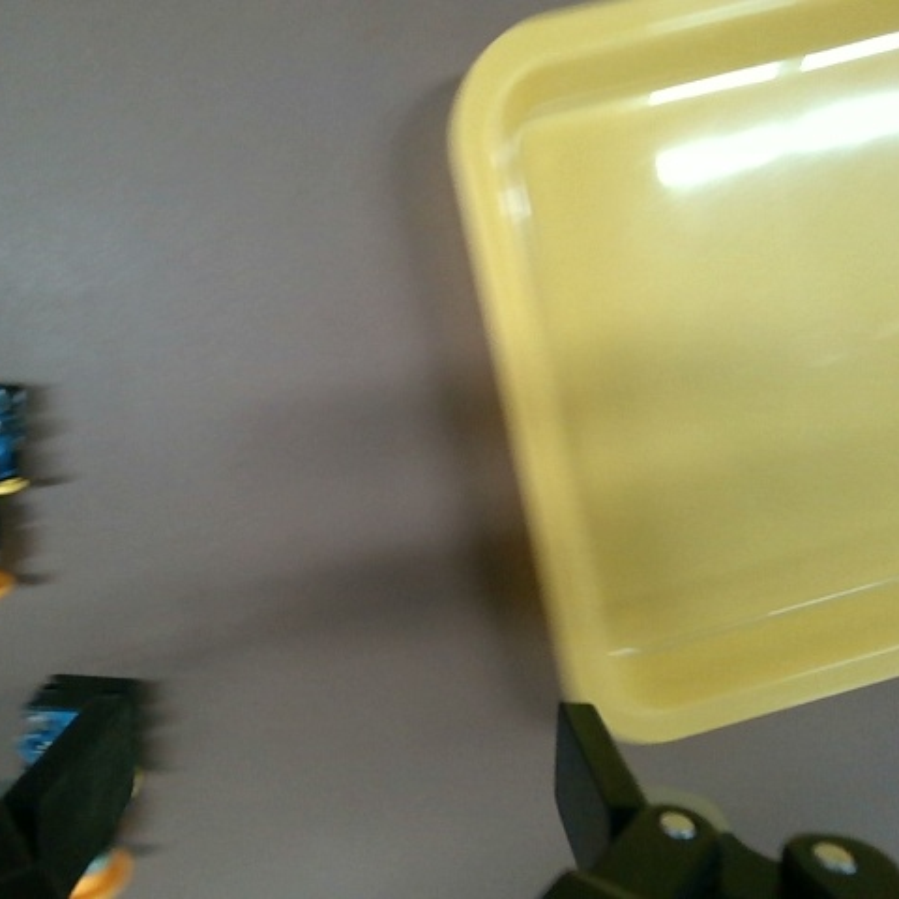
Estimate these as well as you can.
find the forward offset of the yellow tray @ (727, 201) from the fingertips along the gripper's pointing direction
About 12.8 centimetres.
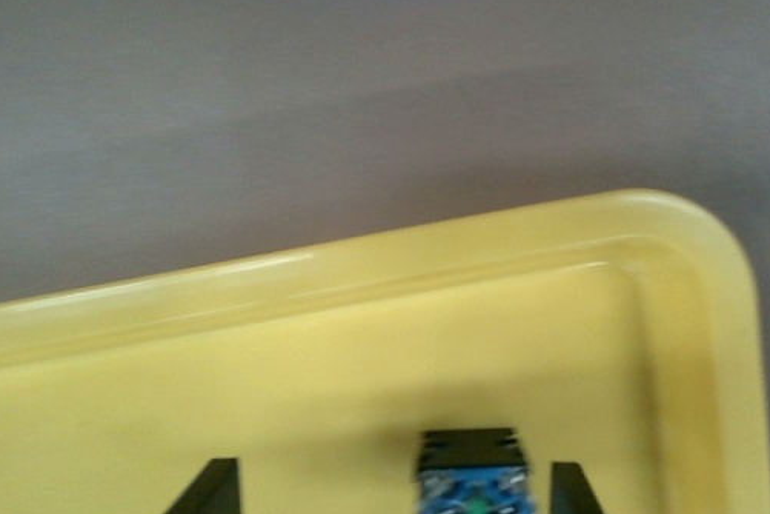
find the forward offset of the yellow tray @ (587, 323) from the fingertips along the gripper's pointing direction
About 4.6 centimetres.
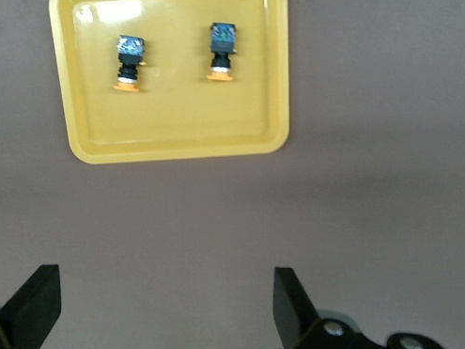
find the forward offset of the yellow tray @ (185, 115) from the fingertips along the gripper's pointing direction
About 41.9 centimetres.
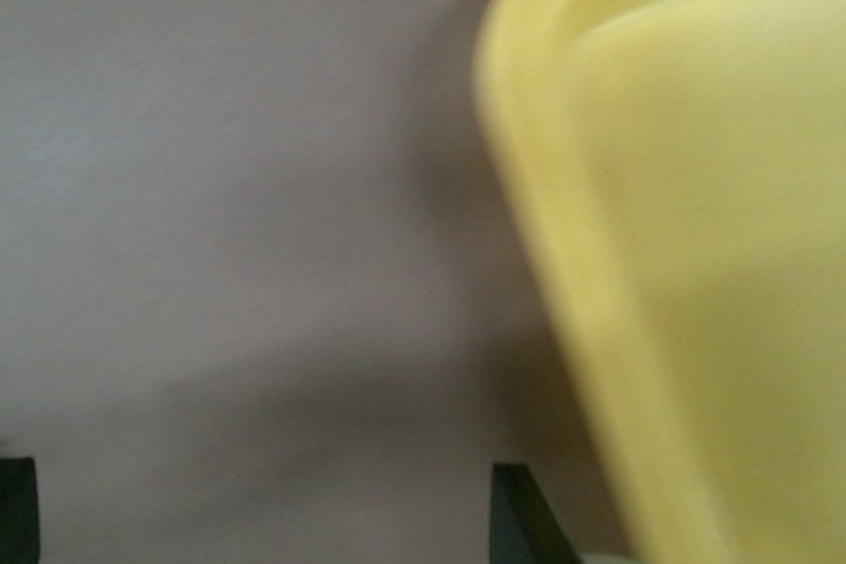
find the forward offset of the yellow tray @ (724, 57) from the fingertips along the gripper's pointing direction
About 5.0 centimetres.
